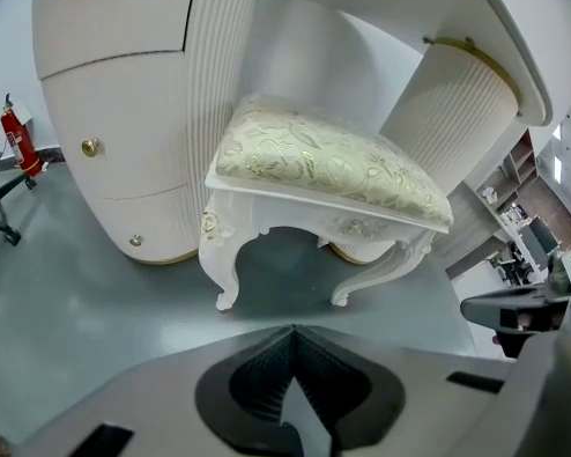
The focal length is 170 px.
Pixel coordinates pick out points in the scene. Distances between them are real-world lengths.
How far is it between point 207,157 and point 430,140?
19.31 inches

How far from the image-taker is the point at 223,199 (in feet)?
0.485

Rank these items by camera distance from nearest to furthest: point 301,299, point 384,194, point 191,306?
point 384,194, point 191,306, point 301,299

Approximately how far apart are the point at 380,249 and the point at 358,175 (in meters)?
0.536

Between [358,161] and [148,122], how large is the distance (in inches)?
10.87

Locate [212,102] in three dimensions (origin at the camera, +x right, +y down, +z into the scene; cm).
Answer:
(-12.0, -20.9, 24.5)

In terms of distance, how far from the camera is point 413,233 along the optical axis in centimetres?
22.7

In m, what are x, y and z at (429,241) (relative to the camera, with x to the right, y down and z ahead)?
(0.239, 0.018, 0.240)

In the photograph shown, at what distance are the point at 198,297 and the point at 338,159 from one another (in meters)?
0.436

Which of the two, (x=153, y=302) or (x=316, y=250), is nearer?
(x=153, y=302)

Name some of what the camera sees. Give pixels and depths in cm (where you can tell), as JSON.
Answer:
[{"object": "red fire extinguisher", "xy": [21, 139]}, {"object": "stool", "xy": [323, 168], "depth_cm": 13.6}]

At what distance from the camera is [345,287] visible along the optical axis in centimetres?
42.3

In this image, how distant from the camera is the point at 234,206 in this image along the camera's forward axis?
0.505 ft

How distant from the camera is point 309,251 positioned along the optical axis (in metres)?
0.597

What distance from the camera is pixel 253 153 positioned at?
124mm

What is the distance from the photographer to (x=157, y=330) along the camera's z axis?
0.315 meters

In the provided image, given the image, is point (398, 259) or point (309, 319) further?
point (309, 319)

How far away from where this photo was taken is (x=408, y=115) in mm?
332
